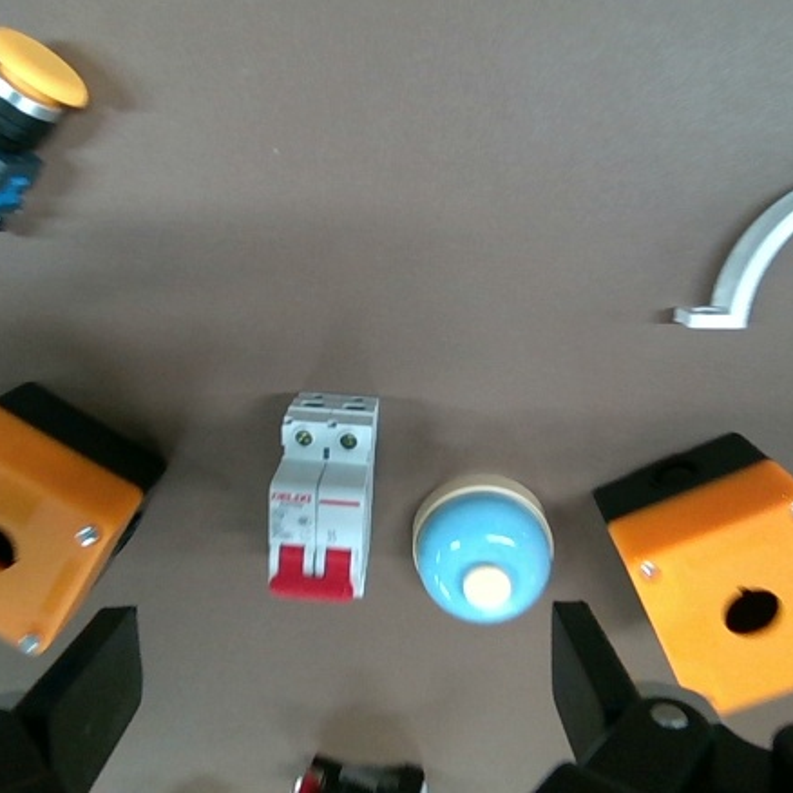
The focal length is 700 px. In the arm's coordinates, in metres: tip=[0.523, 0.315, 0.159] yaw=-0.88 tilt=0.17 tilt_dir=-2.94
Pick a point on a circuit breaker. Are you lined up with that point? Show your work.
Circuit breaker: pixel (323, 496)
Spot straight below the gripper: (391, 403)
Gap right in the picture ≈ -0.021 m
Gap up in the picture ≈ -0.015 m
Picture right, in the arm's axes = (cos(yaw), sin(yaw)) = (cos(-0.88), sin(-0.88)) = (0.637, -0.771)
Picture up, in the arm's axes = (-sin(yaw), cos(yaw)) = (0.771, 0.637)
Move = gap right · picture right + gap up · picture up = -0.021 · (0.637, -0.771) + (-0.015) · (0.771, 0.637) = (-0.025, 0.007) m
New position = tip + move = (0.523, 0.315) + (-0.025, 0.007) = (0.498, 0.322) m
Length of the move = √((-0.025)² + 0.007²) = 0.026 m
Lined up (within 0.02 m)? 0.026 ≥ 0.02, so no
